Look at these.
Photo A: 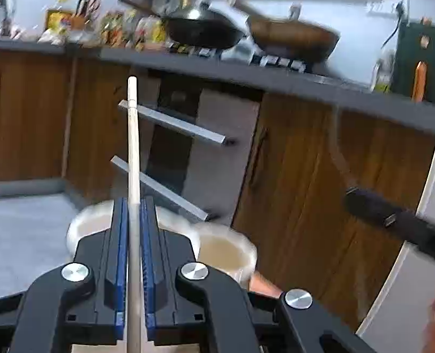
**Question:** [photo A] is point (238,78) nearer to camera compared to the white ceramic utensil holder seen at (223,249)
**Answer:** No

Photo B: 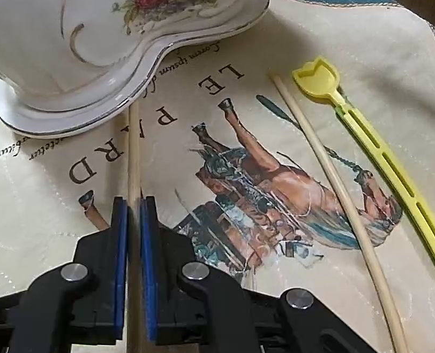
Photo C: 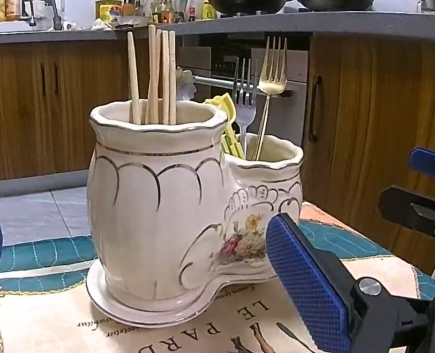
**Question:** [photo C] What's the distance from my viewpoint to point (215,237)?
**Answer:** 8.0 in

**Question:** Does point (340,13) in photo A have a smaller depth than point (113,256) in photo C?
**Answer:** No

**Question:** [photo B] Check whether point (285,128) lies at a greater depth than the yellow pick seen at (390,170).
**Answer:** Yes

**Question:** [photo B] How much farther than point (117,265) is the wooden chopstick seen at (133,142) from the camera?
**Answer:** 2.9 in

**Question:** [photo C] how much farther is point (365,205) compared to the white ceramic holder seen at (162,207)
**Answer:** 19.5 in

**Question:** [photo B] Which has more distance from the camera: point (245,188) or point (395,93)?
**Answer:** Point (395,93)

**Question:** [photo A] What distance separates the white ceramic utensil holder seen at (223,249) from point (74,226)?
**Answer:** 6.0 in

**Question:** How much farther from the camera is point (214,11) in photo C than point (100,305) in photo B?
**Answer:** 60.8 in

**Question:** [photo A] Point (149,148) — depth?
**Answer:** 42.1 in

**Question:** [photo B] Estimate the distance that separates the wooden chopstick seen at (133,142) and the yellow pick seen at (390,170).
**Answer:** 5.0 in

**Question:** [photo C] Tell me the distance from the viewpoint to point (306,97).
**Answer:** 29.6 in

